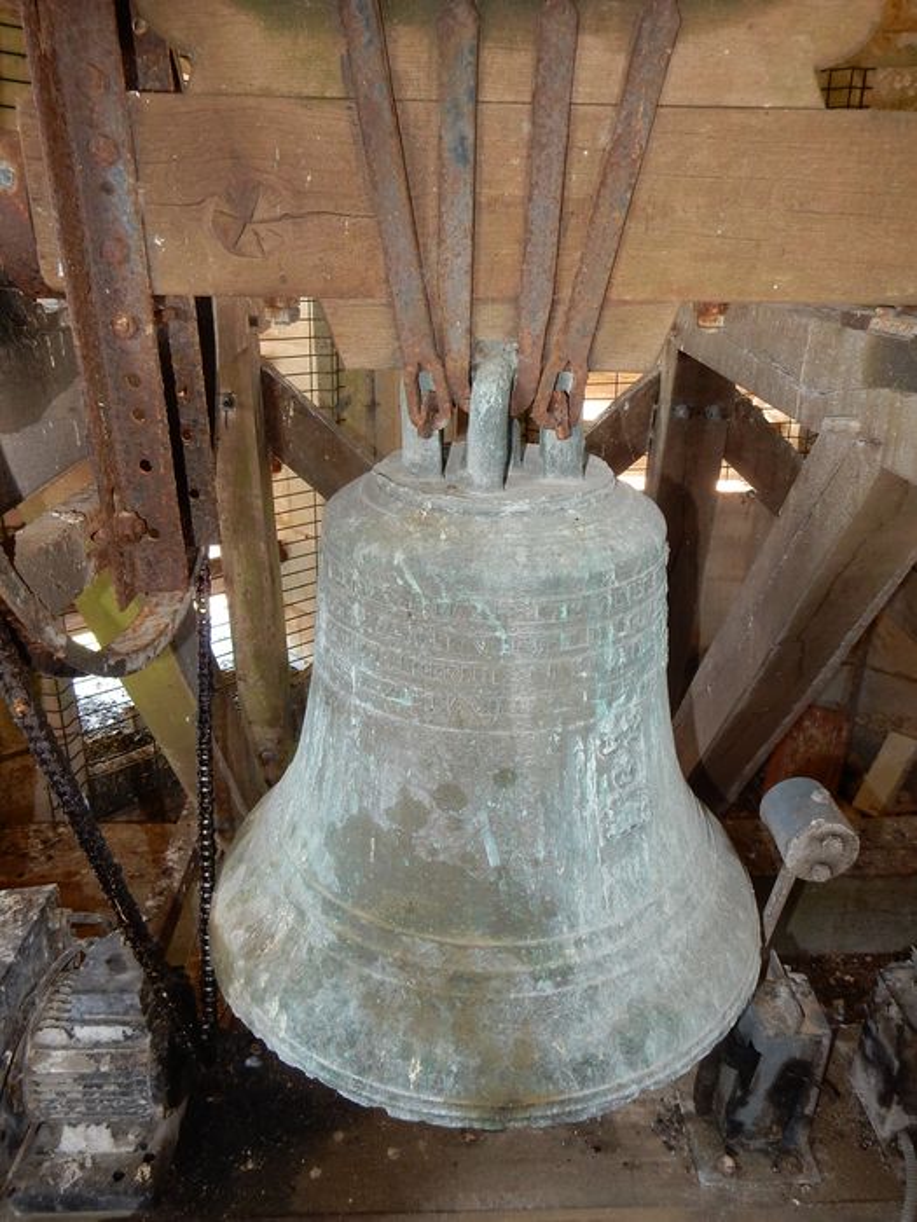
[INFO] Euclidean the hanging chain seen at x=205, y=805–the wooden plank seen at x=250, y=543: 1.09 metres.
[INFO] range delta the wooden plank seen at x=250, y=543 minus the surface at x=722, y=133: 1.51 metres.
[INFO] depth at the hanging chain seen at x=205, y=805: 1.86 metres.
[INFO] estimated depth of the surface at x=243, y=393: 2.69 metres.
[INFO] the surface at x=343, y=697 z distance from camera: 1.55 metres.
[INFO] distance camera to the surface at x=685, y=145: 1.36 metres.
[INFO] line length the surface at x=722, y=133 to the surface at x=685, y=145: 0.04 metres.
